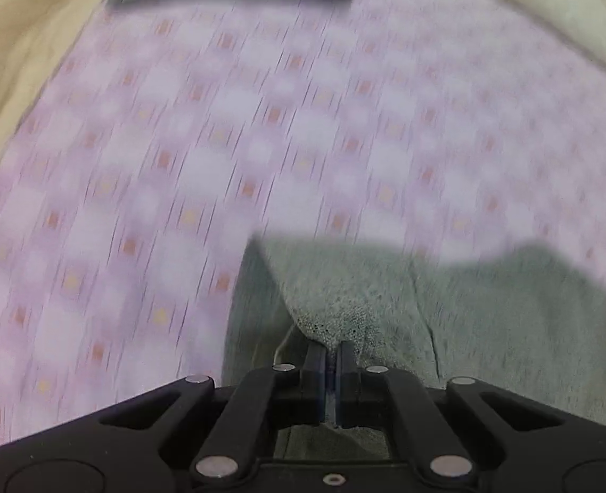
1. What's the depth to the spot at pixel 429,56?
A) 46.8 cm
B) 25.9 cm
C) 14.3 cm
A
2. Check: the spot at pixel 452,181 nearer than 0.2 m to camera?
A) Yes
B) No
B
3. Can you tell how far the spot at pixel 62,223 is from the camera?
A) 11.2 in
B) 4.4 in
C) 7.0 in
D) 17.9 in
A
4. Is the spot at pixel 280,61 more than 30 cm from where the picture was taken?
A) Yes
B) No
A
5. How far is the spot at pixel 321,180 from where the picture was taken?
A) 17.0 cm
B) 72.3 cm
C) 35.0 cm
C
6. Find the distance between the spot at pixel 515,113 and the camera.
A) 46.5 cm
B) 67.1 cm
A
